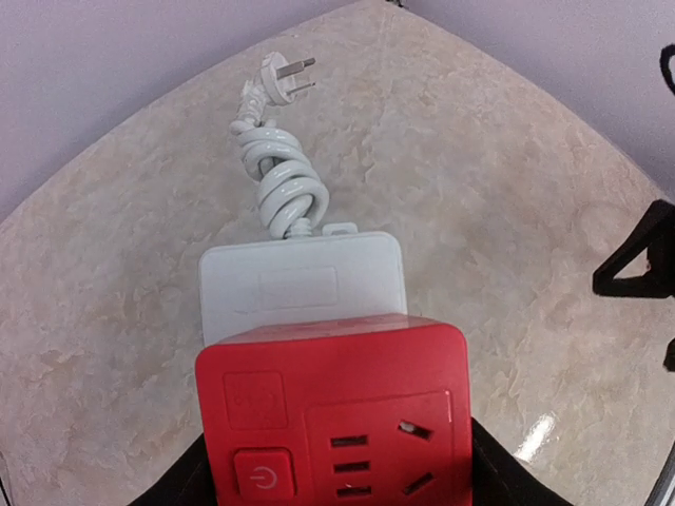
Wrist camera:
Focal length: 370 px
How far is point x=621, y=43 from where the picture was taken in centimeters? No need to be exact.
Roughly 35 centimeters.

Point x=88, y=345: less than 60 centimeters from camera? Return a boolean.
True

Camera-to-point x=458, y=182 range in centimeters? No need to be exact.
Maybe 36 centimeters.

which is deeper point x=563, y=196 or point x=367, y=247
That would be point x=563, y=196.

